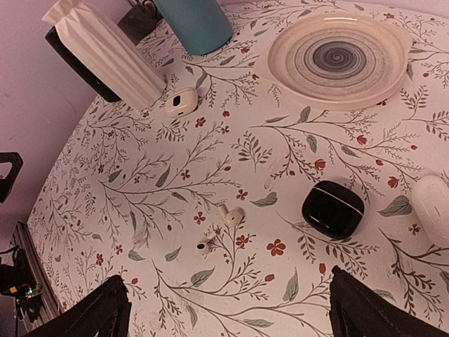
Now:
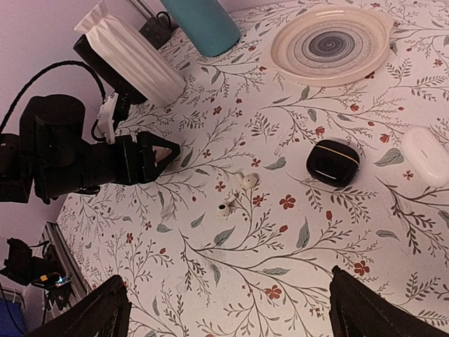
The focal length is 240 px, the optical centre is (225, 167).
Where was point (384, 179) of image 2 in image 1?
[387, 232]
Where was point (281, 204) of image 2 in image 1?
[269, 249]
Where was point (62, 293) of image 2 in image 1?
[33, 305]
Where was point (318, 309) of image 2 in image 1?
out of view
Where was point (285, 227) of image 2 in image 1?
[272, 276]
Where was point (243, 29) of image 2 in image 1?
[236, 26]
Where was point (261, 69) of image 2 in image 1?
[254, 77]
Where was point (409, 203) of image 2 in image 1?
[411, 262]
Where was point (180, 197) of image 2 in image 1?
[154, 223]
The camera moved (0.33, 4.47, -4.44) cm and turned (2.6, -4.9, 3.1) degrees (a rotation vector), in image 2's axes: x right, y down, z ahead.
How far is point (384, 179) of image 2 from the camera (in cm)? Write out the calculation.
In image 1: (387, 232)
Lens distortion: too large to triangulate
Depth ≈ 20.2 cm
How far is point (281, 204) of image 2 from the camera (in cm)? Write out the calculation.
In image 1: (269, 249)
Lens distortion: too large to triangulate
Depth ≈ 25.2 cm
